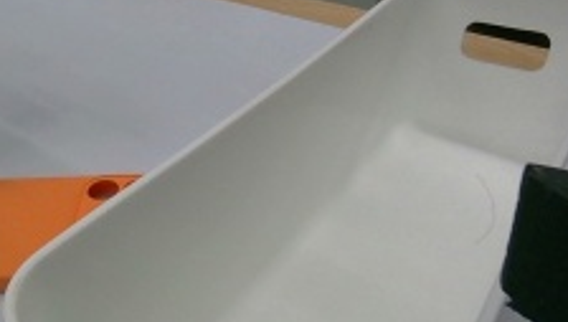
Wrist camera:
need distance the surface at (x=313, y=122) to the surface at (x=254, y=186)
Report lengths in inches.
1.7 in

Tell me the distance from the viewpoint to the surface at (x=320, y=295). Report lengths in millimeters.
248 mm

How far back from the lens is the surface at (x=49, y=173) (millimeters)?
312 mm

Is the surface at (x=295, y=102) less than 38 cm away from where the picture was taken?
Yes

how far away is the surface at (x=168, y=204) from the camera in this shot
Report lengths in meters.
0.174 m

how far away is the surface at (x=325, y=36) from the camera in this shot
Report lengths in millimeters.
470 mm

